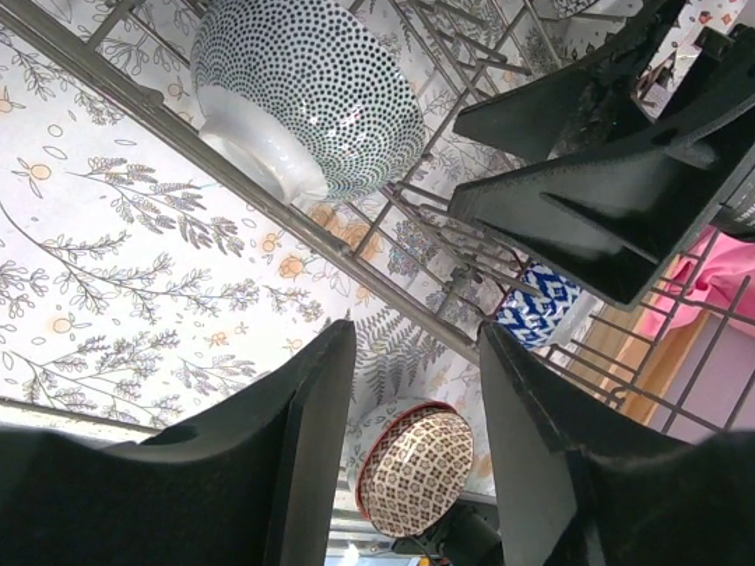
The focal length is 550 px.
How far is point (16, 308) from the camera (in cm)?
29.3
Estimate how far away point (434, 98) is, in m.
0.434
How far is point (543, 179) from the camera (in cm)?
20.0
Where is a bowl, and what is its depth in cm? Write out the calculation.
Position in the image: (311, 109)
Endpoints: (203, 19), (401, 174)
Apparent size = sqrt((401 - 203)**2 + (174 - 19)**2) = 251 px
Actual size ~ 10.4 cm
Depth = focal length * actual size / apparent size = 550 * 10.4 / 251 = 22.8 cm
